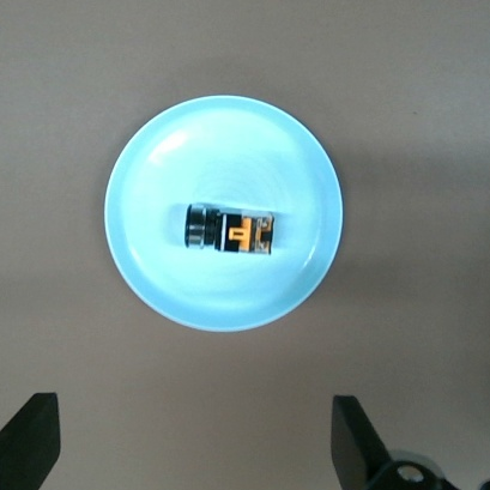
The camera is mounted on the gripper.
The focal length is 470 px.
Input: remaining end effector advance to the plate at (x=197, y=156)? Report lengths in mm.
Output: 213
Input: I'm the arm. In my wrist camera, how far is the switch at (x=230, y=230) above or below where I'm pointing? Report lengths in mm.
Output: up by 57
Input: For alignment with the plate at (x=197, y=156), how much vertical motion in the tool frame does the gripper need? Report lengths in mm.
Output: up by 114
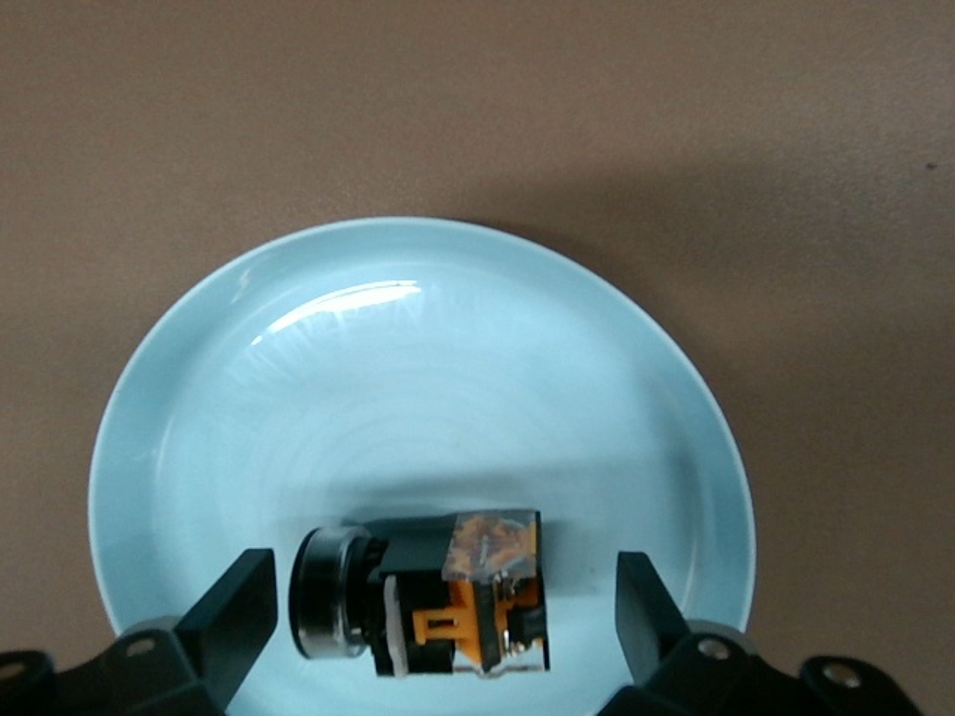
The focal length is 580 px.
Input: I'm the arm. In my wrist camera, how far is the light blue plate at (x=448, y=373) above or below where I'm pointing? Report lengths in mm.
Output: up by 59
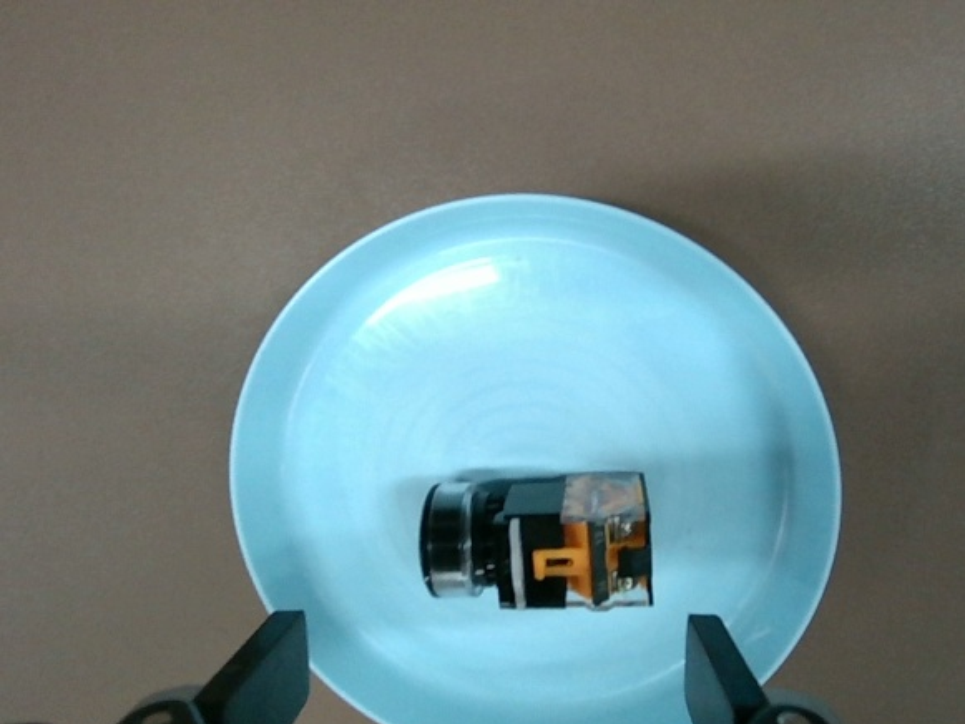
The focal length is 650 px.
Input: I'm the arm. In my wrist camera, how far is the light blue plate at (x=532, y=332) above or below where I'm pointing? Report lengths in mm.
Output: up by 81
